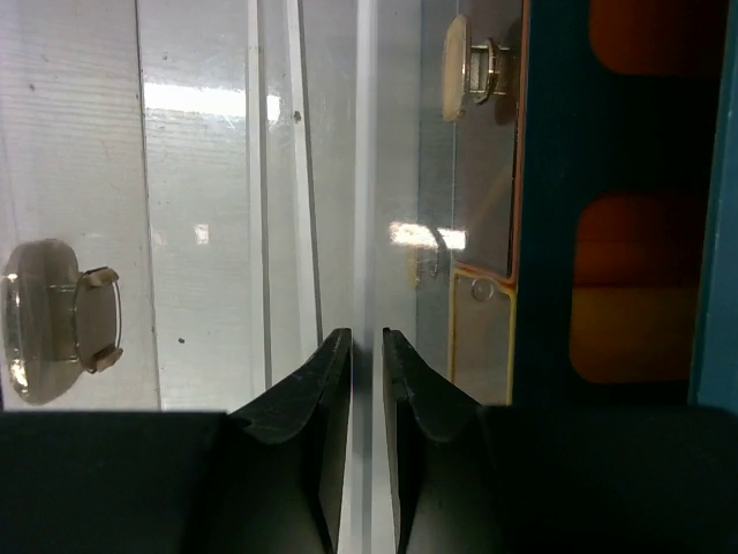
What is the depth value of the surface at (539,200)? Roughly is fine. 15 cm.
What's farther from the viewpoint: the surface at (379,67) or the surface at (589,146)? The surface at (379,67).
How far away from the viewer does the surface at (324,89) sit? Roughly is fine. 29 cm.
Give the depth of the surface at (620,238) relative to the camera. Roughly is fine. 16 cm.
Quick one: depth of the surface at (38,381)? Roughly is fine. 10 cm.
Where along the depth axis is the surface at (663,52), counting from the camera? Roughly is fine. 15 cm.
